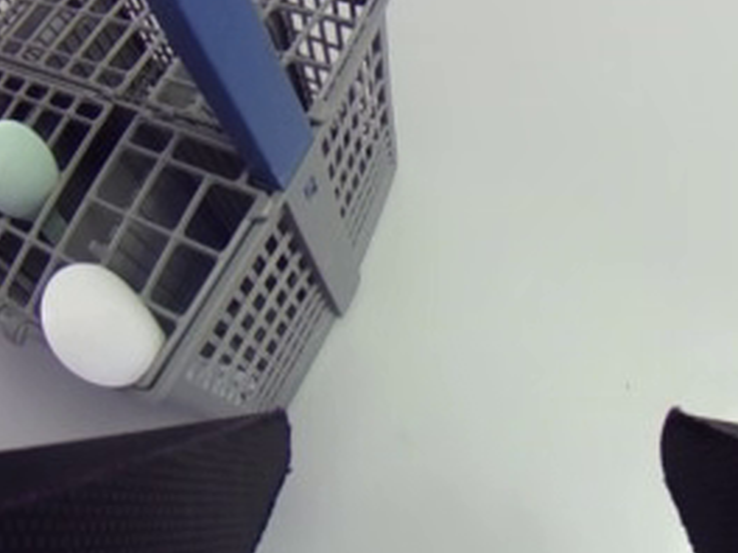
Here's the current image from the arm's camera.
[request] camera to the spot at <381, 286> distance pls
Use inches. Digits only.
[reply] 11.1
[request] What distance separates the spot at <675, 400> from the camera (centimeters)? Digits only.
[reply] 24.8
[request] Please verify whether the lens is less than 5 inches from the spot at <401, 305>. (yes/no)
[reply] no
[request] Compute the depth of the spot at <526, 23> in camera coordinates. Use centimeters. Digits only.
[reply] 33.0
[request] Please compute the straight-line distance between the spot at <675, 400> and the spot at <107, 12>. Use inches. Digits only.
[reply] 10.9
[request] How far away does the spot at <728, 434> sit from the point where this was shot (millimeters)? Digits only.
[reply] 76
